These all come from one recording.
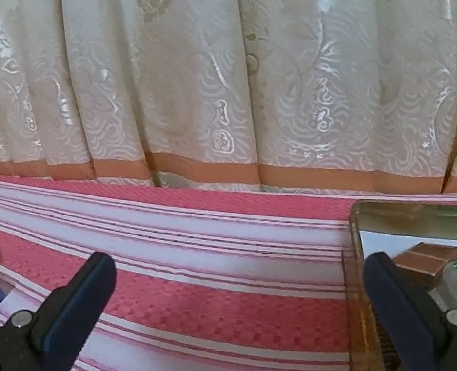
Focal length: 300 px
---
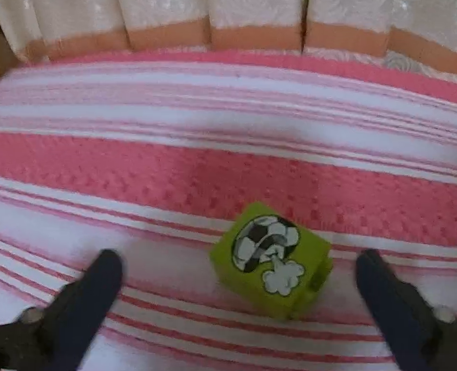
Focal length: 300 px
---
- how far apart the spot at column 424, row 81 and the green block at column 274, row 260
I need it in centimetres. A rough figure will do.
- 29cm
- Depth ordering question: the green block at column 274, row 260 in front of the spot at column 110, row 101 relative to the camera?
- yes
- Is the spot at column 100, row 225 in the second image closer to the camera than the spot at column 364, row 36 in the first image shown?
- yes
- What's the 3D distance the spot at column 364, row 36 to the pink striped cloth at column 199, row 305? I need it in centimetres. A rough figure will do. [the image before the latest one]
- 32cm
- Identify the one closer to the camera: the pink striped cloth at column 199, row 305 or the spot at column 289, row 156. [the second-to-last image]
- the pink striped cloth at column 199, row 305
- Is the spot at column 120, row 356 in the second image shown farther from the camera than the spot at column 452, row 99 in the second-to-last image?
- no
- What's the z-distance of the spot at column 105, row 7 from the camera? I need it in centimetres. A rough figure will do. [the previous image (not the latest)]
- 30cm
